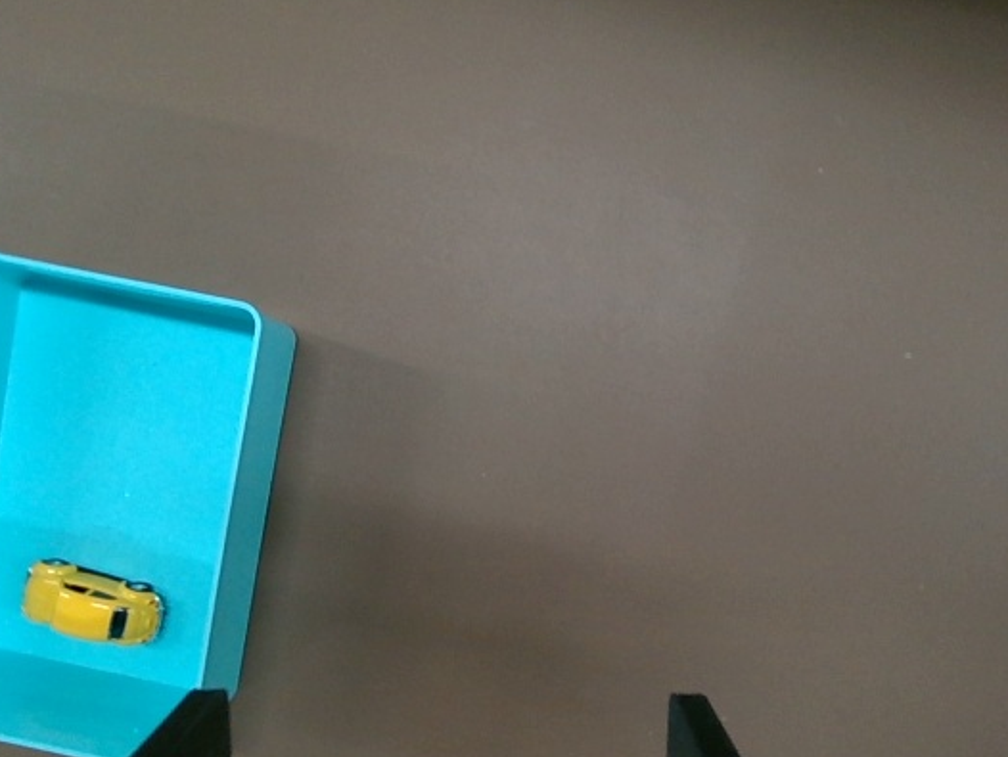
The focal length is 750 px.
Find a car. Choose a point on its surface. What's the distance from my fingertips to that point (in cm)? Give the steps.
Where the fingertips would meet: pixel (451, 708), depth: about 16.4 cm
Car: pixel (96, 606), depth: about 55.5 cm
Forward = object depth - fingertip depth = 55.5 - 16.4 = 39.1 cm
Right of the fingertips: about -29.2 cm
Down from the fingertips: about 7.2 cm
Distance = sqrt(forward^2 + right^2 + down^2) = sqrt(39.1^2 + (-29.2)^2 + 7.2^2) = 49.3 cm
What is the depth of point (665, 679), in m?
0.577
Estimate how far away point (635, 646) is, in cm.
57.6
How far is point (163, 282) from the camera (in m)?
0.576
